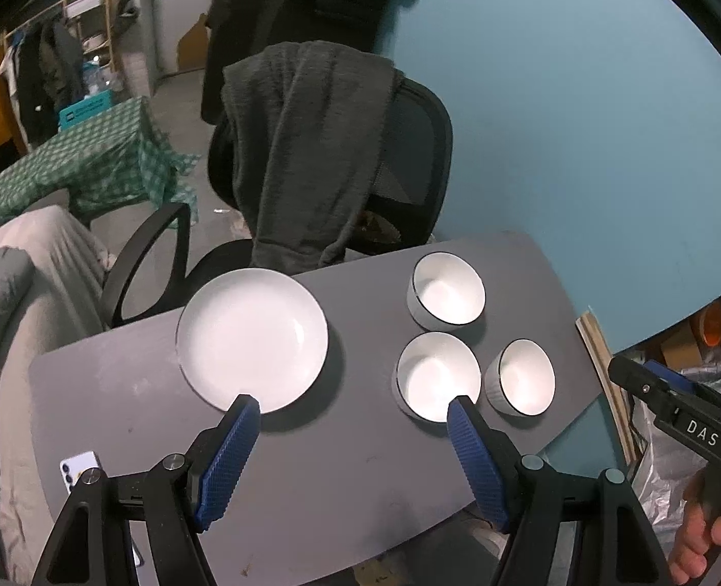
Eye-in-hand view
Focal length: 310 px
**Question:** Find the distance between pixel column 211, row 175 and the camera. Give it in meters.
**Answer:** 0.509 meters

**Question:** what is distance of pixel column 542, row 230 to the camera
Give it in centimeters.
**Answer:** 55.5 centimeters

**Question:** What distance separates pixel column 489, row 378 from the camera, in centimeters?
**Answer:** 38.6 centimeters

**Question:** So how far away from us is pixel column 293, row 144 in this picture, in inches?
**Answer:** 18.8 inches

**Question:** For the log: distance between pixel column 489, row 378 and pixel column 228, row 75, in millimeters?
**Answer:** 602 millimeters

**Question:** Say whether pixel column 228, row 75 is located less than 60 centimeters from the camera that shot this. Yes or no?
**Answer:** yes

